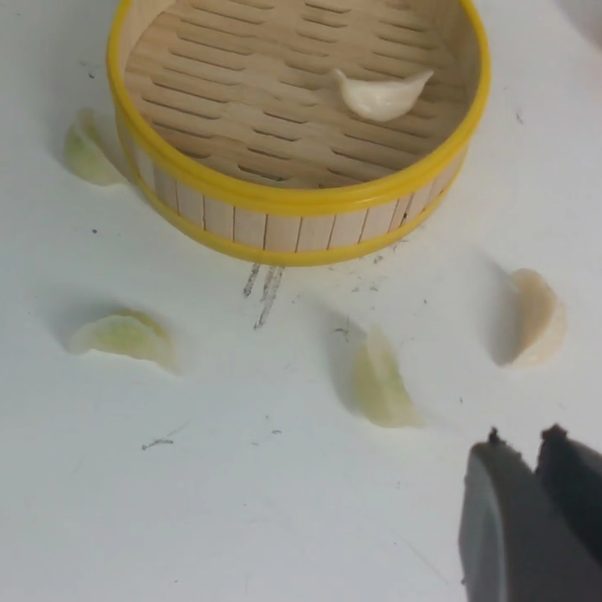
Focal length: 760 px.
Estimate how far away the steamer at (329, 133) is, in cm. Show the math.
True size ≈ 19.9 cm
Opposite edges: (118, 133), (473, 133)
Size in the image = 473 − 118 = 355 px
Distance = focal length × true size ÷ size in the image = 760 × 19.9 ÷ 355 = 42.6 cm
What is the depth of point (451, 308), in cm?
43.7
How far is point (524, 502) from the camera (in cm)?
9.1
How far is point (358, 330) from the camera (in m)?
0.431
